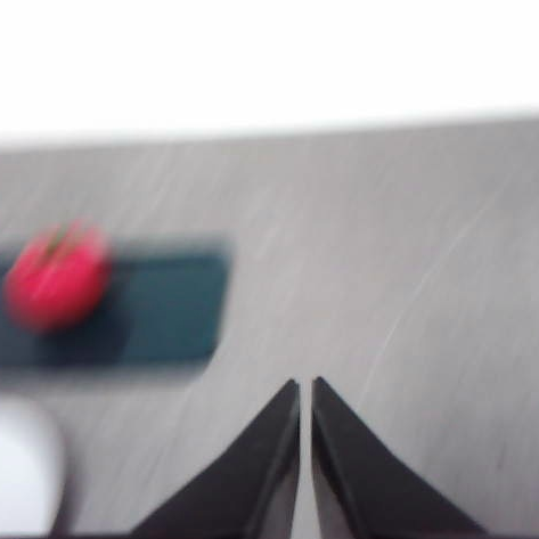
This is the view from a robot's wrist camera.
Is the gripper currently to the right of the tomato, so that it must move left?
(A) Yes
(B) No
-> A
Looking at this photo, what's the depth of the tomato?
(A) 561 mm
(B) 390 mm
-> B
